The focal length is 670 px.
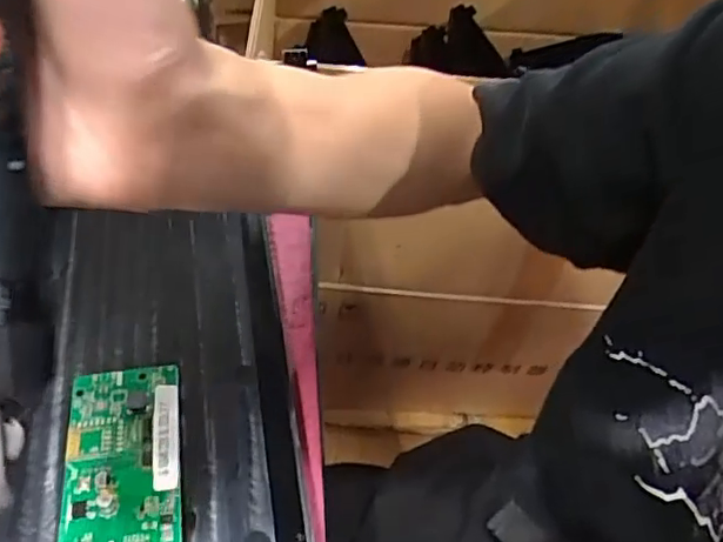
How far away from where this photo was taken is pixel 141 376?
306 mm

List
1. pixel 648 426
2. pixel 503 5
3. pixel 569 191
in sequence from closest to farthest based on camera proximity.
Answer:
1. pixel 569 191
2. pixel 648 426
3. pixel 503 5

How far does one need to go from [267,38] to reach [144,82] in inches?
36.23

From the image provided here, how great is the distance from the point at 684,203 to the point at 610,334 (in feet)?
0.285

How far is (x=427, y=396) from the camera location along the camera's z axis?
88.7 centimetres

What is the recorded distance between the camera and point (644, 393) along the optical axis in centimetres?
36.0

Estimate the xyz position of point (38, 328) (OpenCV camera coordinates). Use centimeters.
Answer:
(-8.5, 1.5, 16.9)

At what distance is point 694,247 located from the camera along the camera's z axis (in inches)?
11.98

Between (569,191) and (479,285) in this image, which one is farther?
(479,285)

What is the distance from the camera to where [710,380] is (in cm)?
33.0

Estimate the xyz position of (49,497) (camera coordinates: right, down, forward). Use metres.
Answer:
(-0.130, 0.094, 0.272)

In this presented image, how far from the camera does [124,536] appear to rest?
26.0 cm

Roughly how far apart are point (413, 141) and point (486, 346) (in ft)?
1.728

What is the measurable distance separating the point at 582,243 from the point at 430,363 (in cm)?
47.7

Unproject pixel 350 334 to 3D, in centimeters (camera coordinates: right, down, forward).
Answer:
(-1.5, 7.3, 78.0)

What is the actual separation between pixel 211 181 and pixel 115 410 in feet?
0.452

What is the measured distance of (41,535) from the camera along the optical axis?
264mm

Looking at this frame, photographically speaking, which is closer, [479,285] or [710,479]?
[710,479]

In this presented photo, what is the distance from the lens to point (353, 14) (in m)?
1.012

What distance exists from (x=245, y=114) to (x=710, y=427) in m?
0.268

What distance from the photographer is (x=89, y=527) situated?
0.260 m

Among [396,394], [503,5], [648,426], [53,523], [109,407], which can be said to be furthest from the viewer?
[503,5]

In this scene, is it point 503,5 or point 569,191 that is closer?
point 569,191
